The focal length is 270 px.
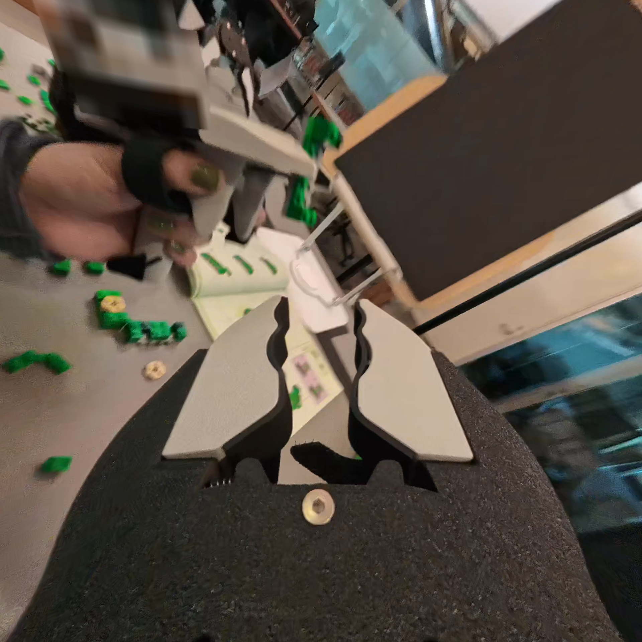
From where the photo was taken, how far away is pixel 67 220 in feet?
0.508

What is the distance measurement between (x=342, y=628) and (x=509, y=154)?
0.528 metres

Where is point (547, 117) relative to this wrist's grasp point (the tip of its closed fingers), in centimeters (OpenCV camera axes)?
(32.0, -27.8, 23.7)

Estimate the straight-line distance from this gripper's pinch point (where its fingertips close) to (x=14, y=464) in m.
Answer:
0.207

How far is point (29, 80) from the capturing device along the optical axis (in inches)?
11.69

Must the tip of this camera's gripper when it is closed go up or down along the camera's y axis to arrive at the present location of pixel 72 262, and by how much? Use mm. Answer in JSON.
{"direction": "up", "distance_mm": 42}

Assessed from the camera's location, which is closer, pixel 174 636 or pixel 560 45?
pixel 174 636

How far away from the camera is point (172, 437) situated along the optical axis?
0.213ft

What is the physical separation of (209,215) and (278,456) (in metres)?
0.250

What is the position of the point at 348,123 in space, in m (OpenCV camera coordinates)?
(0.422, -3.063, 4.172)

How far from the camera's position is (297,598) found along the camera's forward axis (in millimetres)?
39

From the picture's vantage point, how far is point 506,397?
10.981ft

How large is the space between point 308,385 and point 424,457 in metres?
0.334

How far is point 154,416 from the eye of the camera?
7.0 centimetres

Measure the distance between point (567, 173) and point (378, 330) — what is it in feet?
1.518

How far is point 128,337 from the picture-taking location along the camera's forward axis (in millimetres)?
235

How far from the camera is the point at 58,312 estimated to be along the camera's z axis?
0.700ft

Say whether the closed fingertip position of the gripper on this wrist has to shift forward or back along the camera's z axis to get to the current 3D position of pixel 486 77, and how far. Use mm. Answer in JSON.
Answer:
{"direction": "forward", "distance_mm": 263}

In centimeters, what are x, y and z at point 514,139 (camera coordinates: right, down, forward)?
(28.0, -26.3, 39.0)

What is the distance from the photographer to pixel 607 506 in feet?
8.153

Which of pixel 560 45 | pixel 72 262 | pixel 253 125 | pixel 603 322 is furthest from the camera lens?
pixel 603 322

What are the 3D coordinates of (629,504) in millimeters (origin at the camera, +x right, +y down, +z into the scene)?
(2825, 1683, 2467)

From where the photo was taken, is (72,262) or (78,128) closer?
(78,128)

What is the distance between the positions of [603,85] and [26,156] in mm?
624

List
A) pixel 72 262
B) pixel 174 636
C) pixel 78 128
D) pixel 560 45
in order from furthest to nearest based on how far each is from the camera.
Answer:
1. pixel 560 45
2. pixel 72 262
3. pixel 78 128
4. pixel 174 636

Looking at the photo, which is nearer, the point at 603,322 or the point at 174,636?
the point at 174,636

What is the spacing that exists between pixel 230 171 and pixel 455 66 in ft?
17.279
